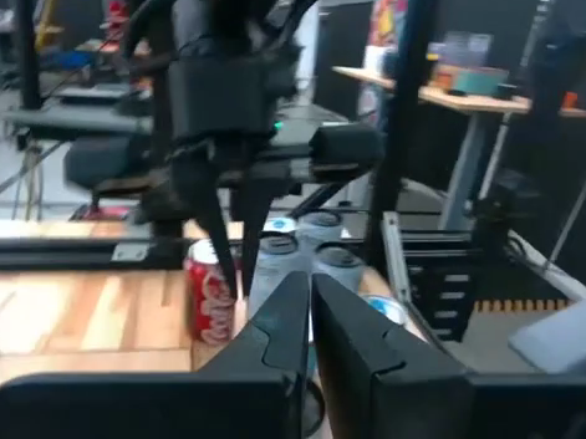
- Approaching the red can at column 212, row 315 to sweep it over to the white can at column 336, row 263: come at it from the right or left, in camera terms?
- left
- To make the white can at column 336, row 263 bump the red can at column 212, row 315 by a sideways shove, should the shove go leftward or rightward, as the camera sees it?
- leftward
